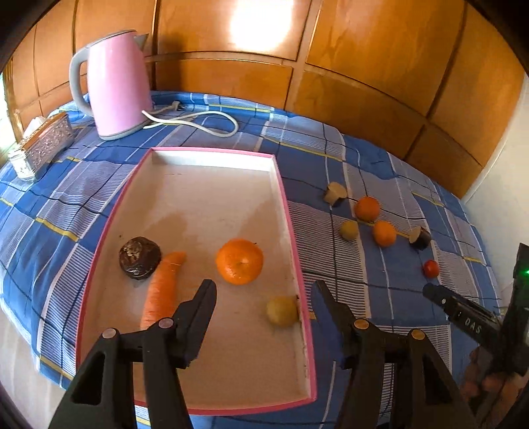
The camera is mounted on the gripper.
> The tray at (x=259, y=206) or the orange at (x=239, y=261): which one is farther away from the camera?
The tray, by depth.
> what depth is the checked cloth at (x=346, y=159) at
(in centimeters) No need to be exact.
Maybe 38cm.
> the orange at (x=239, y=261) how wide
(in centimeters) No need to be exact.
4cm wide.
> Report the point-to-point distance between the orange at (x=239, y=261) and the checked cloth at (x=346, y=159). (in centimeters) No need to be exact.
Estimated: 34cm.
